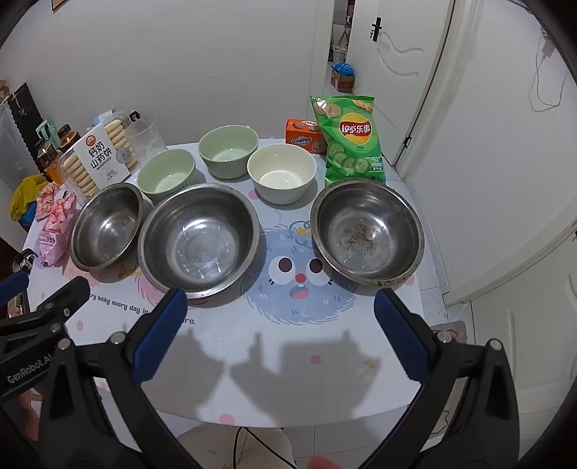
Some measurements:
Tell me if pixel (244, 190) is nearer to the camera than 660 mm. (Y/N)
Y.

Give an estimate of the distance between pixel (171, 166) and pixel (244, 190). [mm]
My estimate is 161 mm.

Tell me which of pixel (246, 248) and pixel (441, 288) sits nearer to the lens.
That's pixel (246, 248).

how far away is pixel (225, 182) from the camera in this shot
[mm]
402 mm from the camera.

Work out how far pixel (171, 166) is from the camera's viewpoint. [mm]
About 393 mm from the camera.

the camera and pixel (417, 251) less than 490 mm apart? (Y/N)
Y.

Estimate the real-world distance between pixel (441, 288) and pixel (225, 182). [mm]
Approximately 1290 mm.

